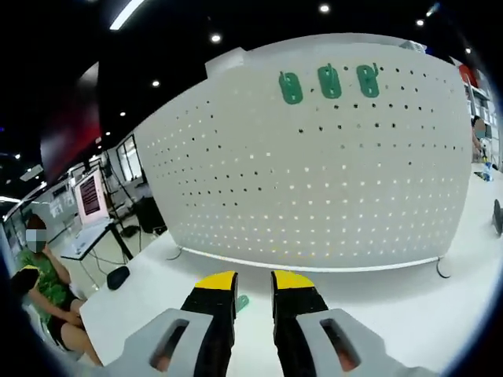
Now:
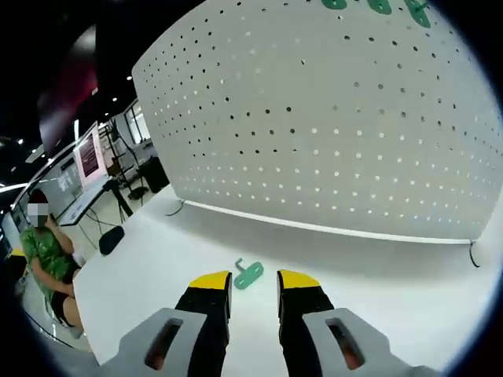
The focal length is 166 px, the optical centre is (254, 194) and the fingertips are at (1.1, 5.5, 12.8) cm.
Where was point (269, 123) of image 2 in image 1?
[256, 182]
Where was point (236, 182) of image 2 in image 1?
[229, 228]
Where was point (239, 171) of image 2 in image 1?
[232, 219]
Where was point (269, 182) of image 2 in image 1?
[259, 227]
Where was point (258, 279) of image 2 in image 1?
[247, 307]
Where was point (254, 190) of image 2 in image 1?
[246, 234]
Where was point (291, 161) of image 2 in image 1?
[276, 210]
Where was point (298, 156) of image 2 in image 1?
[280, 206]
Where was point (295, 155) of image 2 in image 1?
[279, 206]
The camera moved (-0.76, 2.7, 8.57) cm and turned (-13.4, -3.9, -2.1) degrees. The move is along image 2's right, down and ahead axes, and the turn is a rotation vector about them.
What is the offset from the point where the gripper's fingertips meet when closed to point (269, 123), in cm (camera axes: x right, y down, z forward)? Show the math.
In image 1: (256, 182)
Lens distortion: too large to triangulate
Estimated depth ≈ 18.3 cm
Right of the camera ≈ 1.7 cm
Down from the camera ≈ -8.3 cm
From the fingertips = (right, down, depth) - fingertips = (1.7, -8.3, 18.3) - (1.1, 5.5, 12.8) = (0.6, -13.8, 5.5) cm
Would closing now pinch that exact spot? no
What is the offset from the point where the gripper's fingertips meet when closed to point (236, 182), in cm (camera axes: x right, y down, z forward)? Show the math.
In image 1: (229, 228)
Lens distortion: too large to triangulate
Estimated depth ≈ 27.1 cm
Right of the camera = (x - centre x) * depth / focal length = (236 - 254) * 27.1 / 166 = -2.9 cm
Down from the camera = (y - centre y) * depth / focal length = (182 - 194) * 27.1 / 166 = -2.0 cm
From the fingertips = (right, down, depth) - fingertips = (-2.9, -2.0, 27.1) - (1.1, 5.5, 12.8) = (-4.0, -7.5, 14.3) cm
Would closing now pinch that exact spot? no
